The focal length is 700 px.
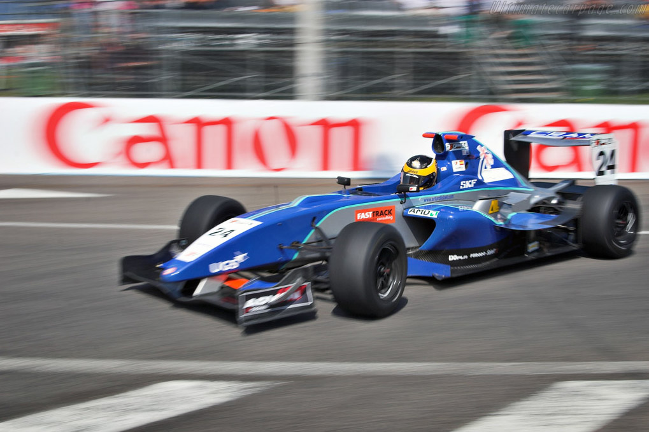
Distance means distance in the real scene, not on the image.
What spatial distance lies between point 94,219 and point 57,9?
5.91 metres

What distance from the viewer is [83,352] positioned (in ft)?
13.9

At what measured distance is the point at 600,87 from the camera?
12.7m

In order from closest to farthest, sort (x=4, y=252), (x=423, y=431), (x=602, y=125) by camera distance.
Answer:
(x=423, y=431) → (x=4, y=252) → (x=602, y=125)

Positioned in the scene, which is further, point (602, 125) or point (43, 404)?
point (602, 125)

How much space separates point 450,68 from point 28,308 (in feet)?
30.1

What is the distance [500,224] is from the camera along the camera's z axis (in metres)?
5.83

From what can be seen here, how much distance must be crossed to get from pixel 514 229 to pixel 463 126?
5710 millimetres

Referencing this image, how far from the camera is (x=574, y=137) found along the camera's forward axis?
22.7 ft

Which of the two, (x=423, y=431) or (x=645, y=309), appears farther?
(x=645, y=309)

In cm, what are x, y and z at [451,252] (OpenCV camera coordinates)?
(100, 29, 553)

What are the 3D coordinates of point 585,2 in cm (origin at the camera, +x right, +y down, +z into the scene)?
(525, -430, 1410)

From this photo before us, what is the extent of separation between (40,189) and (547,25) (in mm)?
9947

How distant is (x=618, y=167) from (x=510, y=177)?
5.53m

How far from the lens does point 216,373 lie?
3936 mm

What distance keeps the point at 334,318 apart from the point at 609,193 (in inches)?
122

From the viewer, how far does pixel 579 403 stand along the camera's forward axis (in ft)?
11.8

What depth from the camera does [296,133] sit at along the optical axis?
11242 millimetres

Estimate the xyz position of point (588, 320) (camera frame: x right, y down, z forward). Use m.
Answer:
(1.83, 0.73, 4.86)

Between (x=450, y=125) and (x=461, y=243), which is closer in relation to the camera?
(x=461, y=243)

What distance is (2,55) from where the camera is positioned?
1256cm

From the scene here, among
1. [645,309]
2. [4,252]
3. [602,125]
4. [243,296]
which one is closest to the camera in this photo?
[243,296]

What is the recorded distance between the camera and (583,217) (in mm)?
6410
